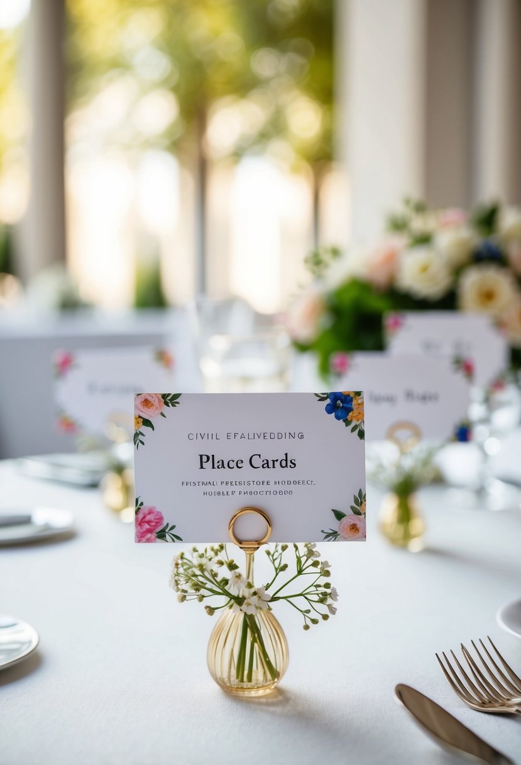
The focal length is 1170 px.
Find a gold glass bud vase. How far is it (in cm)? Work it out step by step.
Pixel: (247, 634)
Opposite edges: (246, 695), (251, 507)
Apparent size = √((251 − 246)² + (695 − 507)²) = 188 px
Physical size ≈ 7.4 cm
Distance from the camera = focal length × physical size / apparent size = 1170 × 7.4 / 188 = 46.1 cm
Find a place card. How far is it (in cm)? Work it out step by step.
Pixel: (249, 464)
Opposite edges: (134, 467), (364, 464)
Apparent size = √((364 − 134)² + (467 − 464)²) = 230 px
Physical size ≈ 9.2 cm
Distance from the camera = focal length × physical size / apparent size = 1170 × 9.2 / 230 = 46.8 cm
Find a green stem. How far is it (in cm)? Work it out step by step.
Pixel: (242, 651)
Opposite edges: (239, 682), (245, 614)
Apparent size = √((245 − 239)² + (682 − 614)²) = 68 px
Physical size ≈ 2.6 cm
Distance from the camera = focal length × physical size / apparent size = 1170 × 2.6 / 68 = 44.7 cm
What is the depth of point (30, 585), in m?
0.572
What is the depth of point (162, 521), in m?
0.468
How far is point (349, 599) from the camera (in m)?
0.552
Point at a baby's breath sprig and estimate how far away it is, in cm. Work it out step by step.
Pixel: (243, 591)
Opposite edges: (173, 574), (336, 591)
Apparent size = √((336 − 173)² + (591 − 574)²) = 164 px
Physical size ≈ 6.4 cm
Distance from the camera = focal length × physical size / apparent size = 1170 × 6.4 / 164 = 45.7 cm
